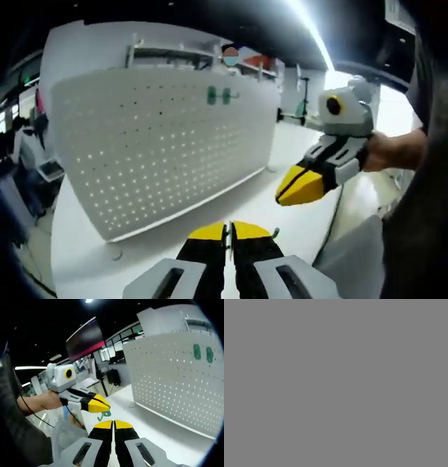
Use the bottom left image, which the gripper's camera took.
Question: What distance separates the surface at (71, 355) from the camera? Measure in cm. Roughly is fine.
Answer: 78 cm.

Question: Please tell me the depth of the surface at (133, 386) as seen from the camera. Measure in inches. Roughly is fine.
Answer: 17 in.

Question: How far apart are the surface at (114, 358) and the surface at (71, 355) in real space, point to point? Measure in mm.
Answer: 2232 mm.

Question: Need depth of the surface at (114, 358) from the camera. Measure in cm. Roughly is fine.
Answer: 282 cm.

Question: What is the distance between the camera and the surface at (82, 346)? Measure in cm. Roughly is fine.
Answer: 66 cm.

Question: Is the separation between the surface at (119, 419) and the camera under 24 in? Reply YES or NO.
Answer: YES.

